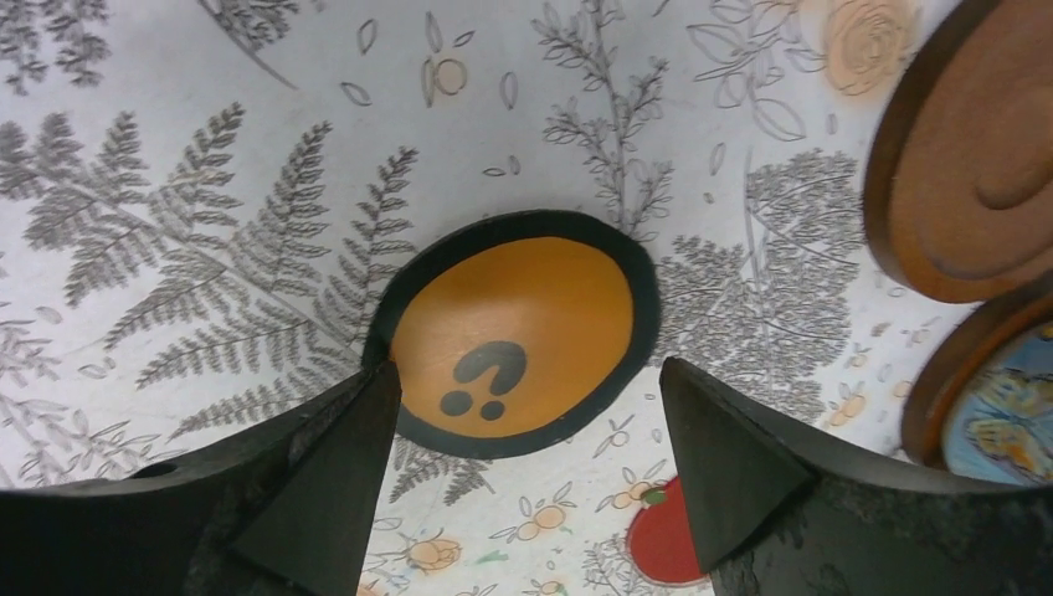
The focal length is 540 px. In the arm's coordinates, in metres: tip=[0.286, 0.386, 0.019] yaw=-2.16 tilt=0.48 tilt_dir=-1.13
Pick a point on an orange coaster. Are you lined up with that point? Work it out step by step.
Orange coaster: pixel (513, 328)
Spot straight below the gripper: (517, 346)
Gap right in the picture ≈ -0.001 m
Gap up in the picture ≈ 0.007 m
Picture right, in the arm's axes = (cos(yaw), sin(yaw)) = (cos(-2.16), sin(-2.16)) = (-0.556, -0.831)
Picture up, in the arm's axes = (-sin(yaw), cos(yaw)) = (0.831, -0.556)
Move = gap right × picture right + gap up × picture up = -0.001 × (-0.556, -0.831) + 0.007 × (0.831, -0.556) = (0.006, -0.003) m
Target = tip + move = (0.286, 0.386) + (0.006, -0.003) = (0.292, 0.383) m
Length of the move = √(0.006² + (-0.003)²) = 0.007 m
Lined up (within 0.02 m)? 0.007 < 0.02, so yes
